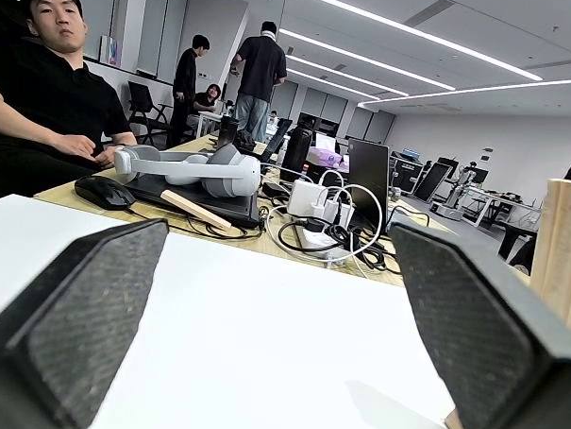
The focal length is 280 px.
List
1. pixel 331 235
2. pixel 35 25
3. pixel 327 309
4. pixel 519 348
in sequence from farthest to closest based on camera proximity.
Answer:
pixel 35 25 → pixel 331 235 → pixel 327 309 → pixel 519 348

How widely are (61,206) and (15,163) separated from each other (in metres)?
0.605

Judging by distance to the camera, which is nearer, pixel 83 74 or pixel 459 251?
pixel 459 251

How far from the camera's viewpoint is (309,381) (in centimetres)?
25.4

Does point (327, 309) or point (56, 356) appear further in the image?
point (327, 309)

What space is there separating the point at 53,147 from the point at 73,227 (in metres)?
0.725

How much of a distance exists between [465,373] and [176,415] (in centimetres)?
20.6

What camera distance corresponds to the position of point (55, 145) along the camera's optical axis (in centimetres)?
88.2

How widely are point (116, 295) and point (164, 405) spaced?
18.1cm

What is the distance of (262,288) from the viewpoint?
0.368 m

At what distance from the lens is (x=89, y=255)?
6.1 centimetres

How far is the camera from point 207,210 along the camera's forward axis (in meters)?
0.539

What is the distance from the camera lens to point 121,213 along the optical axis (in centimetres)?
46.3

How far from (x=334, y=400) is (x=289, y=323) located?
9.3cm

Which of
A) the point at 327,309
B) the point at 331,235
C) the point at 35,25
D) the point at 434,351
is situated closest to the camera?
the point at 434,351

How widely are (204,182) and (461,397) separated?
557 millimetres

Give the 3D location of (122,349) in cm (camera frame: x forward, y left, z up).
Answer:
(7.0, 4.1, -3.4)

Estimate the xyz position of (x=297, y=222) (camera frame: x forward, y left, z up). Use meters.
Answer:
(0.608, -0.026, -0.017)

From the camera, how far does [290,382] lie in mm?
247

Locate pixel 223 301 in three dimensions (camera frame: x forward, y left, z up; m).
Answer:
(0.321, 0.071, -0.099)

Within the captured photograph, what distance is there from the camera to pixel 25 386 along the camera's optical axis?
0.044 metres

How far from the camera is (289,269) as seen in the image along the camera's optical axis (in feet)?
1.426
